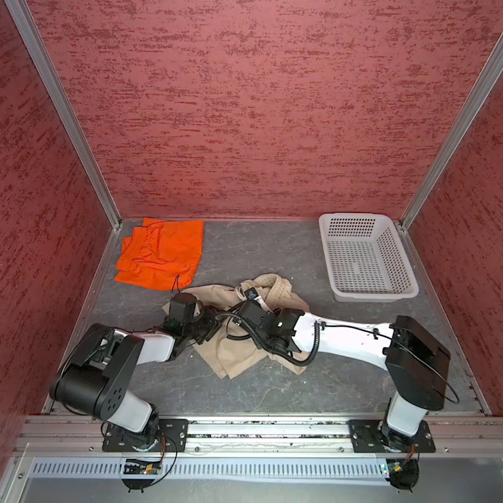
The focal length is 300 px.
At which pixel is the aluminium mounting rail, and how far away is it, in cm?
(210, 436), 76.5 cm
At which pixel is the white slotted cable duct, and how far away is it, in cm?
(102, 468), 71.4 cm
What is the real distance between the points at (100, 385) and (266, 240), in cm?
81.8
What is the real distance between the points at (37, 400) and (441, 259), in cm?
132.1
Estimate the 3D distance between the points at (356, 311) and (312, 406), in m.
0.338
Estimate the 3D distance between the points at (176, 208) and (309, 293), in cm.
62.7
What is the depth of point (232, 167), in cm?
107.4
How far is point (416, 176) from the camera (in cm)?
111.4
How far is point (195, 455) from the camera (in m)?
0.729
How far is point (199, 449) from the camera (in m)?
0.739
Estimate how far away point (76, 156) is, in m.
1.004
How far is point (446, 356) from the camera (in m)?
0.495
